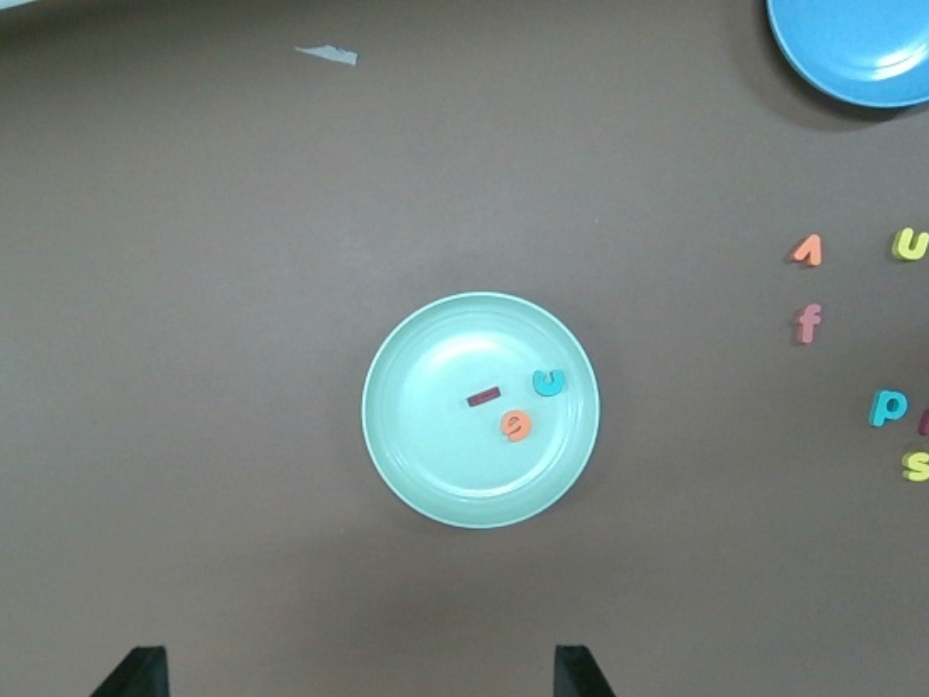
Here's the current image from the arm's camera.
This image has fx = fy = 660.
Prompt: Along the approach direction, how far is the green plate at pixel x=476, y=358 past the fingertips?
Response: roughly 40.3 cm

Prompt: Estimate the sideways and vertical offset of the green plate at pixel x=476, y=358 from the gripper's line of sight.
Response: 7.1 cm right, 7.3 cm up

